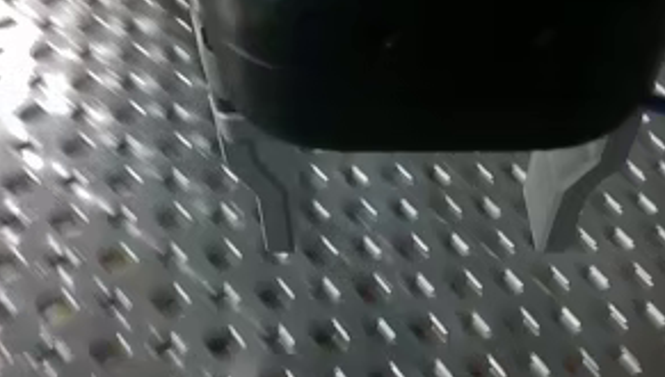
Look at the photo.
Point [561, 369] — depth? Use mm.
191 millimetres
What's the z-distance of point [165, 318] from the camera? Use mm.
187 millimetres
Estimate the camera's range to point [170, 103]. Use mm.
235 millimetres
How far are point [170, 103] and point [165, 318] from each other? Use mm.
80 millimetres
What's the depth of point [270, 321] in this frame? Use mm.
190 millimetres
